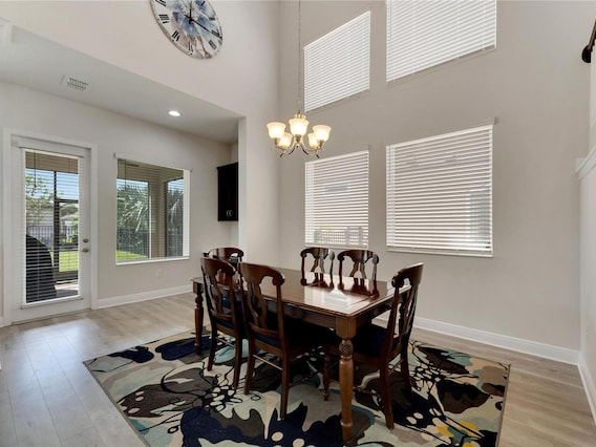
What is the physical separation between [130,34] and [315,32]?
261 cm

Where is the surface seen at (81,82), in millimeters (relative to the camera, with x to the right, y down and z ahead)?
(-2609, -1706, 3531)

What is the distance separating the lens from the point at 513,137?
2697mm

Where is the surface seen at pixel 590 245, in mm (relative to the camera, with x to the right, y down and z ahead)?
(2239, 165, 2065)

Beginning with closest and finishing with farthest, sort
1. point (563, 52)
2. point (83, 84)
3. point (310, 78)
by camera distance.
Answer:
point (563, 52) < point (83, 84) < point (310, 78)

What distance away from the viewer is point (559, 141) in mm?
2475

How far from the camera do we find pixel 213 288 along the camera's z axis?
2317 mm

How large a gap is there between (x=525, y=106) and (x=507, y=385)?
2.51 meters

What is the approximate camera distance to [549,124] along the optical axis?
8.28 feet

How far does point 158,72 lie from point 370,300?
11.6ft

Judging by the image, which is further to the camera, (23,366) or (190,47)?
(190,47)

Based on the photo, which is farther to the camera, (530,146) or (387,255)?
(387,255)

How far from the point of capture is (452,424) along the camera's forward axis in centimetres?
171

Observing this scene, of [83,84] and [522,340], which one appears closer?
[522,340]

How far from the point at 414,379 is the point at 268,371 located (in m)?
1.20

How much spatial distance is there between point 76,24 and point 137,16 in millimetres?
683

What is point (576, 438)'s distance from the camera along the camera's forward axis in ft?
5.17

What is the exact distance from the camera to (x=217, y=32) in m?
4.07

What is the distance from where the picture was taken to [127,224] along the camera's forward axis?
15.4ft

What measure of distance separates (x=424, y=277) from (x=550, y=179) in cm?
154

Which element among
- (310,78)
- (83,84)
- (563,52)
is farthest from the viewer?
(310,78)

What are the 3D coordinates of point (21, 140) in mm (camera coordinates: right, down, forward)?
(-3503, -1060, 3746)

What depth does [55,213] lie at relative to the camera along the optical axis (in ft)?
13.3
